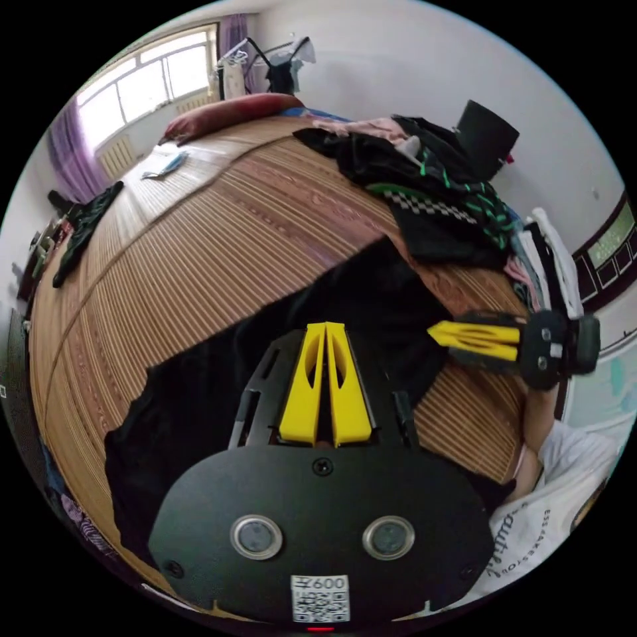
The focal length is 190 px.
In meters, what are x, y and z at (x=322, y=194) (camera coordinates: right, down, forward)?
(0.002, -0.274, 0.341)

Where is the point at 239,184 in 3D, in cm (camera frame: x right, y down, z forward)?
(-19.8, -33.9, 35.5)

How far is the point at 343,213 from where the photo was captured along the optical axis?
12.87 inches

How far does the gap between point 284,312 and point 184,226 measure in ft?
1.078

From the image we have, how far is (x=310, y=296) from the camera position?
278 mm

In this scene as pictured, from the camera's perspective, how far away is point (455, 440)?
22.9 cm

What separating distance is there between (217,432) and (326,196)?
0.469 meters

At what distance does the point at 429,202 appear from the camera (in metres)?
0.325

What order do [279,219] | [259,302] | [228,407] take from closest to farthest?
[228,407] → [259,302] → [279,219]

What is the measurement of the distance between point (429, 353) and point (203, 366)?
0.342 metres

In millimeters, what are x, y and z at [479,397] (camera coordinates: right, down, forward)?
(285, 131, 248)

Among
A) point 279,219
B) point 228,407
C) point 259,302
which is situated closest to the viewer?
point 228,407

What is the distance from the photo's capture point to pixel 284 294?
288 millimetres

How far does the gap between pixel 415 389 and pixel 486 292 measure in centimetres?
26.6

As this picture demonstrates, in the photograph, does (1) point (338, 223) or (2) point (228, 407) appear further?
(1) point (338, 223)

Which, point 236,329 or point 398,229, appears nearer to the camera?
point 236,329

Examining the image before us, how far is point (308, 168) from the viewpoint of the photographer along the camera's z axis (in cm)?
37.3

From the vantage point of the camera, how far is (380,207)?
13.35 inches

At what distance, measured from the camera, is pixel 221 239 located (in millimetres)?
313

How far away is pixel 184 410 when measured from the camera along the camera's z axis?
0.216 meters

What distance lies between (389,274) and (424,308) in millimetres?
79

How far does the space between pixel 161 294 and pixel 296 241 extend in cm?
27.4

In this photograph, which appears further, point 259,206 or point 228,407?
point 259,206
